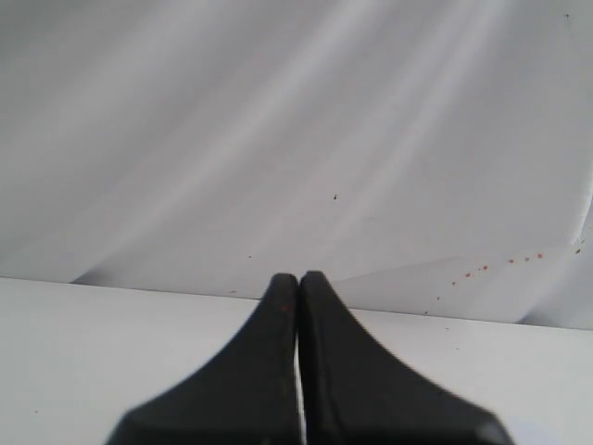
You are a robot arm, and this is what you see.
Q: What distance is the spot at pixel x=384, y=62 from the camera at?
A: about 60.1 centimeters
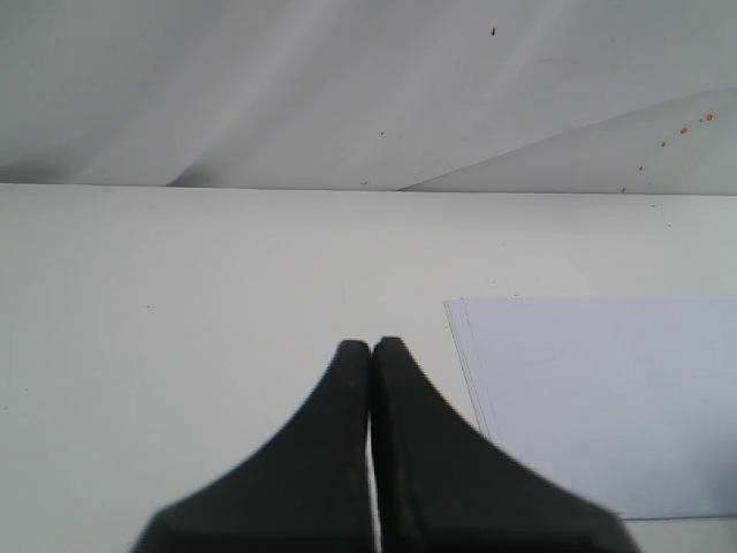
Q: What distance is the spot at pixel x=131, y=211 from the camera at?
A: about 66.2 centimeters
